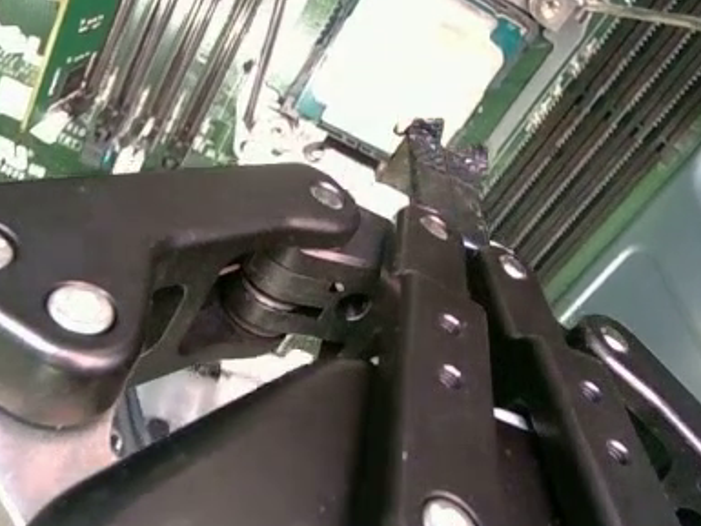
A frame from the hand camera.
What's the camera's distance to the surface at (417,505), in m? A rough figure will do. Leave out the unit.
0.06

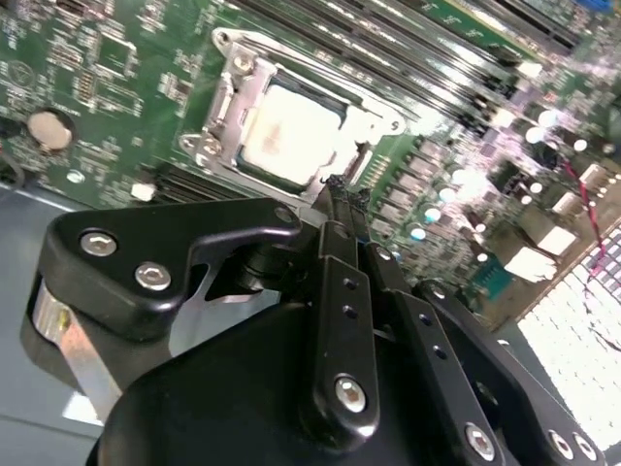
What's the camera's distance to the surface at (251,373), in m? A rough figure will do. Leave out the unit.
0.07

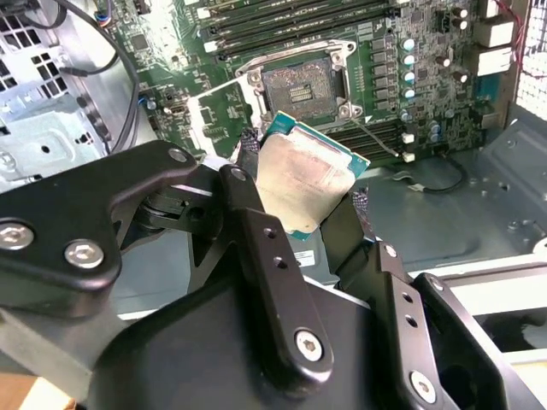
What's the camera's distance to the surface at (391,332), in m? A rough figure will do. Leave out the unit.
0.08

